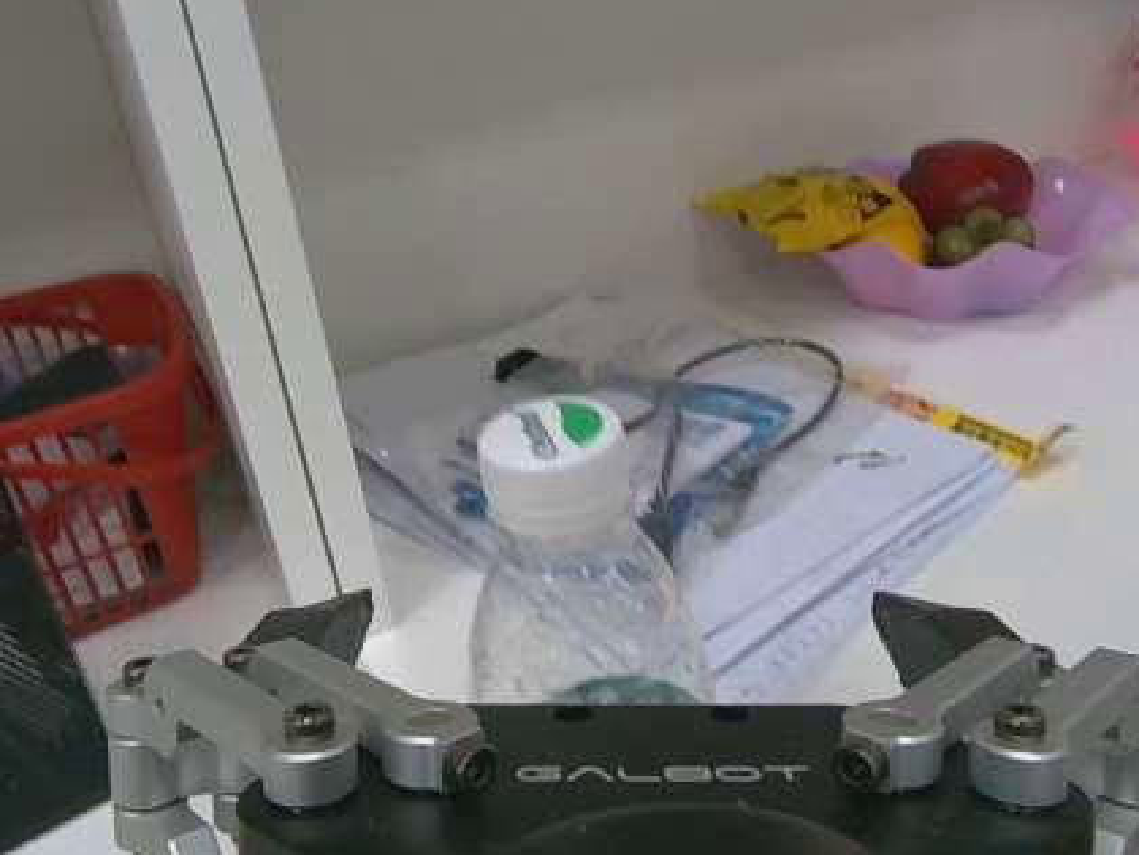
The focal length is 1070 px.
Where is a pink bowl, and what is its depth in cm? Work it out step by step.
Location: (1077, 210)
Opposite edges: (870, 306), (1120, 195)
Size in pixels = √((1120 − 870)² + (306 − 195)²) = 274 px
Actual size ≈ 17.9 cm
Distance from the camera = focal length × actual size / size in pixels = 1070 × 17.9 / 274 = 69.9 cm
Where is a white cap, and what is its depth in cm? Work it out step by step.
Location: (551, 457)
Opposite edges: (485, 479), (629, 455)
Size in pixels = √((629 − 485)² + (479 − 455)²) = 146 px
Actual size ≈ 3.1 cm
Distance from the camera = focal length × actual size / size in pixels = 1070 × 3.1 / 146 = 22.7 cm
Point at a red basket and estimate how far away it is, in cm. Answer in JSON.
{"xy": [101, 468], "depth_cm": 42.4}
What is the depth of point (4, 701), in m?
0.353
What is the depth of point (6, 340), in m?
0.560
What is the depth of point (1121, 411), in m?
0.543
